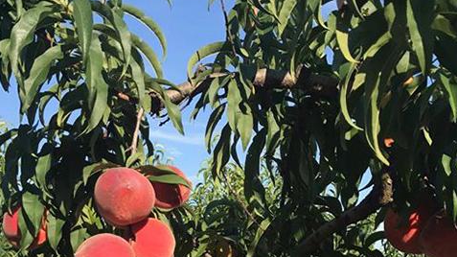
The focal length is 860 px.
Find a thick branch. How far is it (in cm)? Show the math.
Pixel: (350, 216)
Edge pixels: (294, 255), (392, 185)
Size in the image = √((392 - 294)² + (255 - 185)²) = 120 px
Actual size ≈ 15.8 cm
Depth = focal length × actual size / size in the image = 860 × 15.8 / 120 = 113.2 cm
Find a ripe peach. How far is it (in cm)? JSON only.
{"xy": [453, 241], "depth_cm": 98.8}
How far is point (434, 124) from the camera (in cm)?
99.0
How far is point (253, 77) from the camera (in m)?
1.12
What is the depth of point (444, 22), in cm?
88.6
